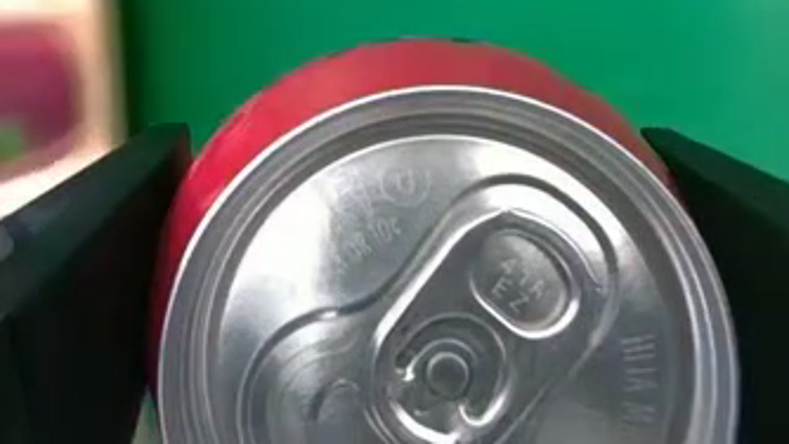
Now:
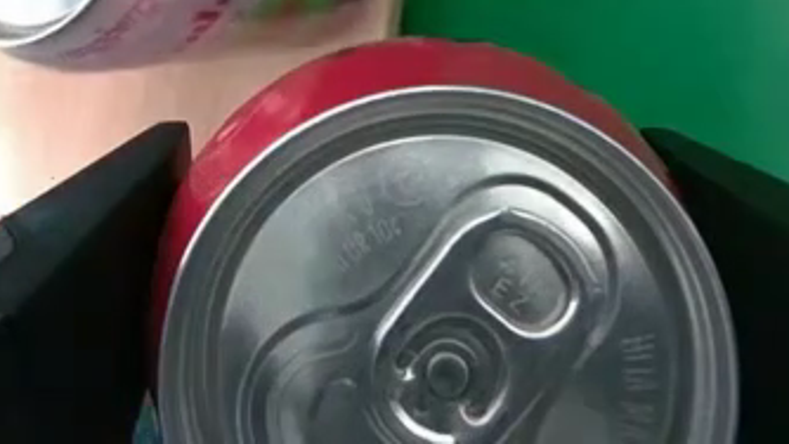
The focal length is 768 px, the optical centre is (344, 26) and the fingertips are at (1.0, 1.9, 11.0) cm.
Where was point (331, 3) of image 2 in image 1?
[28, 146]
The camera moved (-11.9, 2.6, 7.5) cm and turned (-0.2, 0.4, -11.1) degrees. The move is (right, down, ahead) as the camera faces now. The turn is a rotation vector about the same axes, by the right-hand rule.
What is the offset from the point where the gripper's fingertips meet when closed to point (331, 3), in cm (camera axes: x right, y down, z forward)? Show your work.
Same point in image 1: (28, 146)
Lens distortion: small
Corrected for the turn = (28, 146) rotated by (0.2, -0.4, 11.1) degrees = (5, 80)
Shift in x = 5 - 331 = -326 px
Pixels from centre = 5 - 344 = -339 px
Depth = (focal length * move right - pixels from centre * move ahead) / shift = (768 * (-11.9) - (-339) * 7.5) / (-326) = (-9139.2 - (-2542.5)) / (-326) = -6596.7 / (-326) = 20.2 cm
Right of the camera = (x - centre x) * depth / focal length = (331 - 344) * 20.2 / 768 = -0.3 cm
Down from the camera = (y - centre y) * depth / focal length = (3 - 26) * 20.2 / 768 = -0.6 cm
From the fingertips = (right, down, depth) - fingertips = (-0.3, -0.6, 20.2) - (1.0, 1.9, 11.0) = (-1.3, -2.5, 9.2) cm
Between the fingers? no
